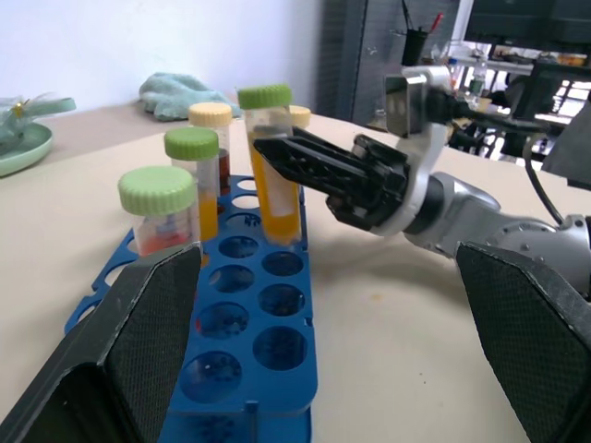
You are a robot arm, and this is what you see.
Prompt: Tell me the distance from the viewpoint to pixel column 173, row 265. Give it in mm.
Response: 82 mm

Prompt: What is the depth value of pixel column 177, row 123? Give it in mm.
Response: 653 mm

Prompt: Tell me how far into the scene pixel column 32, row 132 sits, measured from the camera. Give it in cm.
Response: 47.9 cm

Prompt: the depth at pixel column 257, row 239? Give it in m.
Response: 0.270 m

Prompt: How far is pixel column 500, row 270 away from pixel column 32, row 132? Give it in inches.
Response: 22.7 in

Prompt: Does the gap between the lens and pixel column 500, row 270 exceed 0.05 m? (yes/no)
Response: yes

